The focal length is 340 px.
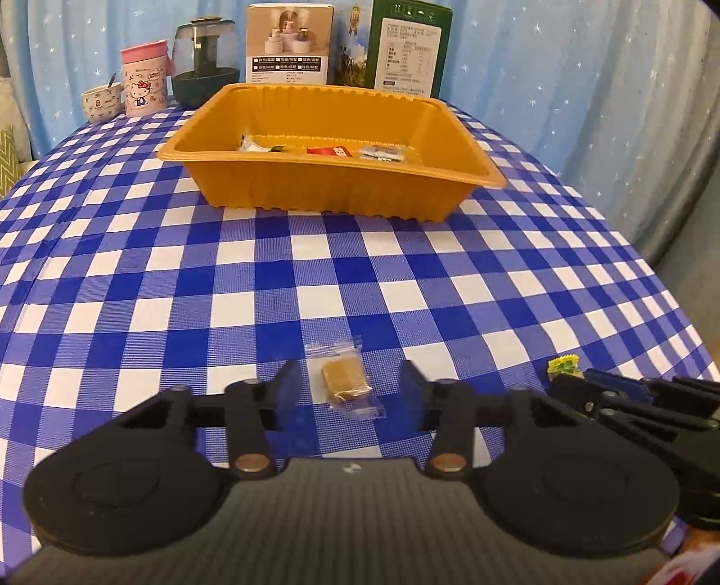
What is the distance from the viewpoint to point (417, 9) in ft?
1.135

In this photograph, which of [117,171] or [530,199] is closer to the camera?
[117,171]

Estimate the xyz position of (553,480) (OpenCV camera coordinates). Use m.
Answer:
(0.039, 0.037, 0.047)

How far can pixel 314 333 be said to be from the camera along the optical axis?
19.5cm

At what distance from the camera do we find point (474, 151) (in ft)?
0.889

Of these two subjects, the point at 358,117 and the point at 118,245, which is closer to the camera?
the point at 118,245

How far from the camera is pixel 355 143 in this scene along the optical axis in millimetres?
388

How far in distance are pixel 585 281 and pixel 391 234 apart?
192 mm

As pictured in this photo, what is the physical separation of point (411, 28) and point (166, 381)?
501mm

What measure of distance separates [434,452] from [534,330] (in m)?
0.189

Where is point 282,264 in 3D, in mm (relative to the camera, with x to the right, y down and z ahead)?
(-48, -14, 233)

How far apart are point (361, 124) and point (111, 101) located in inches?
19.29

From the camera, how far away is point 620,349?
0.671ft

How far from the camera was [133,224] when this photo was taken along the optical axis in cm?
24.7

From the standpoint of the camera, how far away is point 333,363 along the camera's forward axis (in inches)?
6.72

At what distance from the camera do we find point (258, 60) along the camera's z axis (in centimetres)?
43.1

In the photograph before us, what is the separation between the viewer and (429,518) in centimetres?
4.5

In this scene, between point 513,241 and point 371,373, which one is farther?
point 513,241

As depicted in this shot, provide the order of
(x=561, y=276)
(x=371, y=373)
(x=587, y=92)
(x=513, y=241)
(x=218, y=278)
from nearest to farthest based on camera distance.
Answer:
(x=371, y=373) → (x=218, y=278) → (x=561, y=276) → (x=513, y=241) → (x=587, y=92)

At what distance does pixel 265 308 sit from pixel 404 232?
13.3cm

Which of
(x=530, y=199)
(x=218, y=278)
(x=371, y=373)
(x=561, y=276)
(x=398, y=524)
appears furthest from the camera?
(x=530, y=199)

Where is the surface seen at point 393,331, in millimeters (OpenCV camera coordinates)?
(26, 29, 202)

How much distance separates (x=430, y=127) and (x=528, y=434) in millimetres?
383
